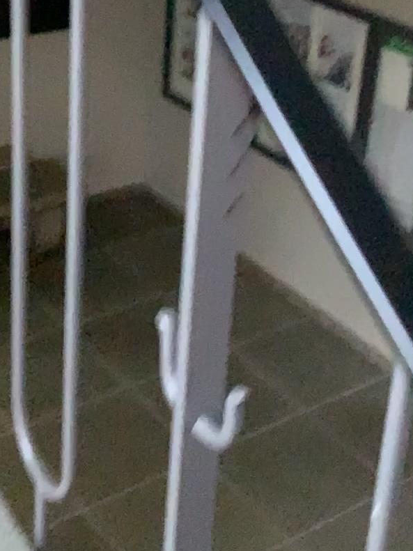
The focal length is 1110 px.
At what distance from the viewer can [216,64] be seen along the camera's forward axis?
753 mm

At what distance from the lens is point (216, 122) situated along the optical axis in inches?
31.2

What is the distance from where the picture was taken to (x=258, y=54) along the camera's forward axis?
0.72 metres

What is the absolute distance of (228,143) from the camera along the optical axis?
0.81 metres
